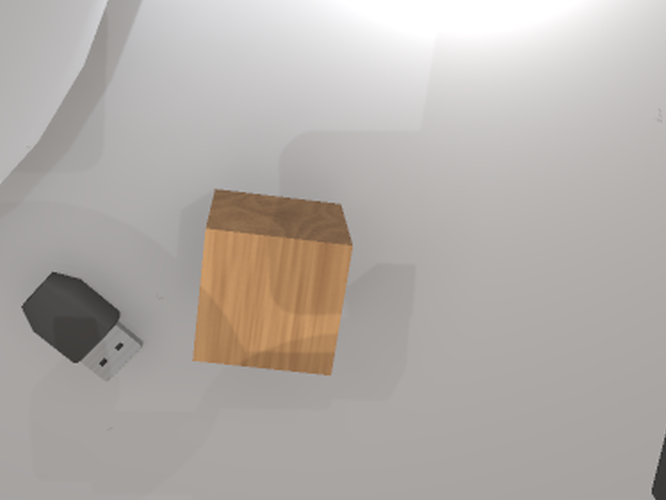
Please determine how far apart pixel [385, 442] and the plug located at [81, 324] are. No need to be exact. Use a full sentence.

The segment joining pixel [385, 442] and the plug located at [81, 324] has a length of 9 cm.

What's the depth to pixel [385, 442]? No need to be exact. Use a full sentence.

The distance between the camera and pixel [385, 442] comes out to 22 cm.

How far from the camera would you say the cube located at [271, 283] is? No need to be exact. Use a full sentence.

In this image, the depth of the cube located at [271, 283] is roughly 17 cm.

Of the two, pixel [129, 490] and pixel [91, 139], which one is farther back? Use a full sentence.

Of pixel [129, 490] and pixel [91, 139], the camera is farther from pixel [129, 490].

